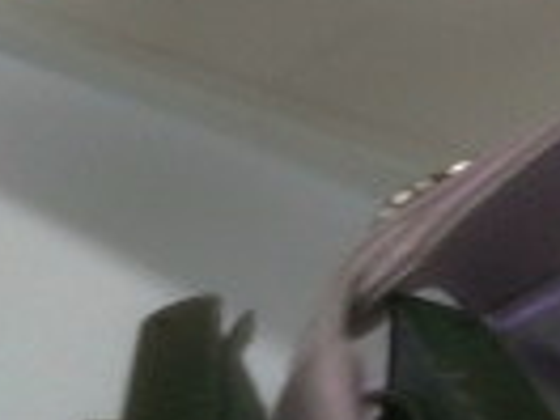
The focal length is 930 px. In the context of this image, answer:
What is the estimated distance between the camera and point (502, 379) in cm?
8.7

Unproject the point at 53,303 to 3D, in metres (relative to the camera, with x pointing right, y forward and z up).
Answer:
(-0.056, 0.222, -0.023)

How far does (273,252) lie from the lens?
0.219 meters

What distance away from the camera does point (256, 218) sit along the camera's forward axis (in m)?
0.228

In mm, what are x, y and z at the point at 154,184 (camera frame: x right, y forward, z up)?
(-33, 242, 6)

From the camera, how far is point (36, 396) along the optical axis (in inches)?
8.05

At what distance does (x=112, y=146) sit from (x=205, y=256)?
5.3 centimetres

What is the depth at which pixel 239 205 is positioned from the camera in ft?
0.757

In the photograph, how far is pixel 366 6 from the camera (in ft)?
0.849

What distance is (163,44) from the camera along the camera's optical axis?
0.268 meters

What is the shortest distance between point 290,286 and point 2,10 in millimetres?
147

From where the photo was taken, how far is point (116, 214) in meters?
0.238

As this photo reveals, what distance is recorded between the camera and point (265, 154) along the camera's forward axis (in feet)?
0.791

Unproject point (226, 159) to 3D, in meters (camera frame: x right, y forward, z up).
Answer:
(-0.014, 0.243, 0.013)
